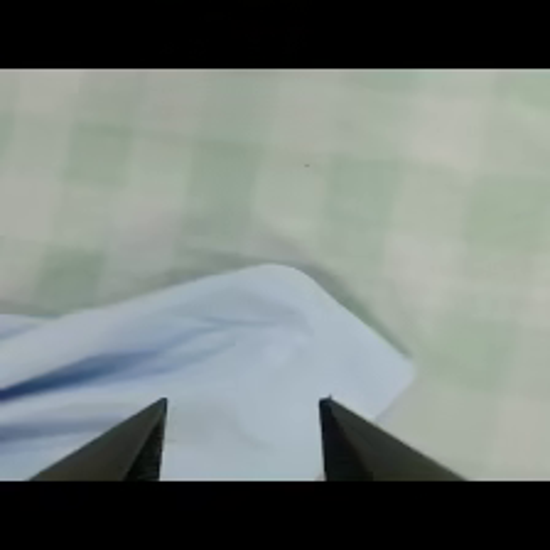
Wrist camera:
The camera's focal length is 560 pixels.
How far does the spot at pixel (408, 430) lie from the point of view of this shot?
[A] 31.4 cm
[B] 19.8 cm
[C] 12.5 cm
[A]
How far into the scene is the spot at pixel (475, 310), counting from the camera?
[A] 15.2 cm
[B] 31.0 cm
[B]
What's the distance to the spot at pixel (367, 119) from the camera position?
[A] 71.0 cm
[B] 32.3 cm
[B]
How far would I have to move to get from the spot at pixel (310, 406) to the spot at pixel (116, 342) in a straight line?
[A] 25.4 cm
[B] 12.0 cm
[B]
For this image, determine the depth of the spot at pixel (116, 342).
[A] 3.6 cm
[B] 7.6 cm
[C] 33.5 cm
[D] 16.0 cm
[C]
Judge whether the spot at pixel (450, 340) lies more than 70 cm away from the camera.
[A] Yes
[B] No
[B]
